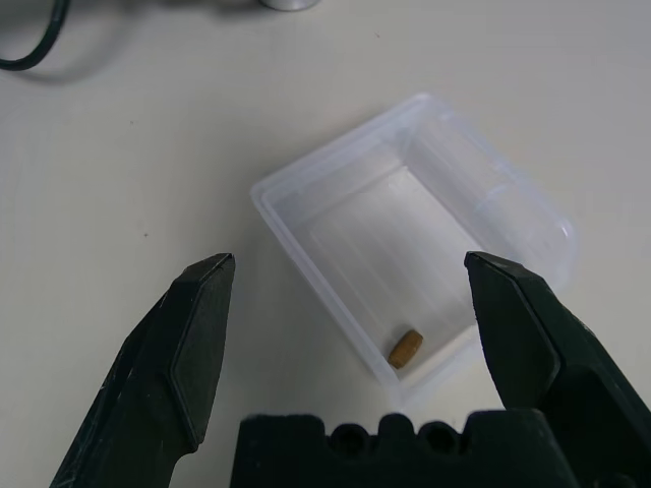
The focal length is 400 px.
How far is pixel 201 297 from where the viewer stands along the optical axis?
0.096m

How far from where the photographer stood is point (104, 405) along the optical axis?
69 mm

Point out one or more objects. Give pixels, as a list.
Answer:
- clear box (314,273)

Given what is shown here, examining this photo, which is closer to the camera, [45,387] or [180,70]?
[45,387]

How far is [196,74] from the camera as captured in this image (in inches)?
10.58

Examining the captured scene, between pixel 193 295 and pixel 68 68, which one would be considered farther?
pixel 68 68

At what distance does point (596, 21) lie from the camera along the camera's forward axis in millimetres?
292

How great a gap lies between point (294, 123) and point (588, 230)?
0.176 metres

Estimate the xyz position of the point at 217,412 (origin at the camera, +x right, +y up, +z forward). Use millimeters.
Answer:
(-44, -72, 171)

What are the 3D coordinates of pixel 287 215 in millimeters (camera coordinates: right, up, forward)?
(-17, 15, 215)

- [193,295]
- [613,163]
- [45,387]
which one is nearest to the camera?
[193,295]

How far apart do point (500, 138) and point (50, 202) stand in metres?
0.262

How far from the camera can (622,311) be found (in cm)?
19.2

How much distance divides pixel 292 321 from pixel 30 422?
0.118 m

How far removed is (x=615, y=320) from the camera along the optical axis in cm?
19.0

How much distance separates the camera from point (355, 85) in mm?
263

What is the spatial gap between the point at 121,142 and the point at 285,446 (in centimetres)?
23.2

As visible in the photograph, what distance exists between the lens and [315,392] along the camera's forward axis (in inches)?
6.89
